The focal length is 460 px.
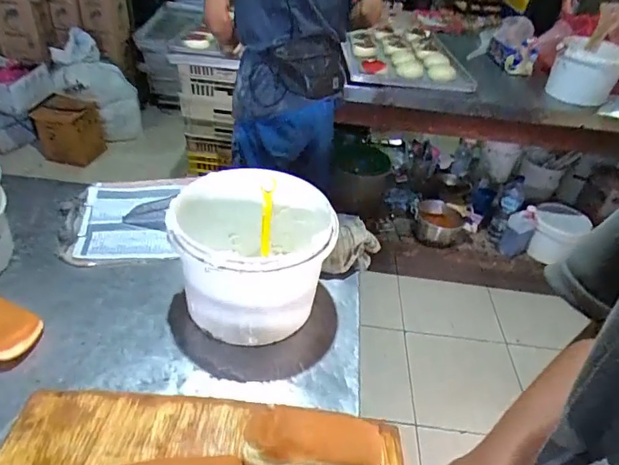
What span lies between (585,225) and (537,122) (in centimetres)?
51.5

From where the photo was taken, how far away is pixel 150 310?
675 millimetres

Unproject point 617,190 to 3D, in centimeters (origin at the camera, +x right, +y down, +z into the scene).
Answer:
(128.1, -17.4, 193.9)

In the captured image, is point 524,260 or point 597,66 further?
point 524,260

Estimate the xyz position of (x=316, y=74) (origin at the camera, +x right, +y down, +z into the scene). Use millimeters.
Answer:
(19, -415, 1200)

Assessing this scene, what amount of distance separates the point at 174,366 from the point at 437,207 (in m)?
1.61

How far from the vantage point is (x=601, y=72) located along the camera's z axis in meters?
1.66

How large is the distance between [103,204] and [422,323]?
1396 millimetres

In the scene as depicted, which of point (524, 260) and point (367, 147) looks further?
point (367, 147)

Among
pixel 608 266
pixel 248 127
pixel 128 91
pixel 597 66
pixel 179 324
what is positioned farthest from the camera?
pixel 128 91

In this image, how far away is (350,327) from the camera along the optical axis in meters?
0.70

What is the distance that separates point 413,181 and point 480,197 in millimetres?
336

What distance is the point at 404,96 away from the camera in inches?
61.52

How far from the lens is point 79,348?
611 millimetres

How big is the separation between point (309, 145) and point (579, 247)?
1228mm

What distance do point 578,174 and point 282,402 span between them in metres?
2.08

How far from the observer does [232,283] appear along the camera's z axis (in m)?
0.55

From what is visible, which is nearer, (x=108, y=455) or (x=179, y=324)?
(x=108, y=455)

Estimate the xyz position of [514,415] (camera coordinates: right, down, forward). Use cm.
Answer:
(16.0, 14.2, 36.1)

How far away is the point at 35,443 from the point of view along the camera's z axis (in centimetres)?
49.8

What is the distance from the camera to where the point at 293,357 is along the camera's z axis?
0.65 m

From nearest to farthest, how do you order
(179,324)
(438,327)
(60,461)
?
(60,461) → (179,324) → (438,327)

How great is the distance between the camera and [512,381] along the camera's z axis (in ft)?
5.85
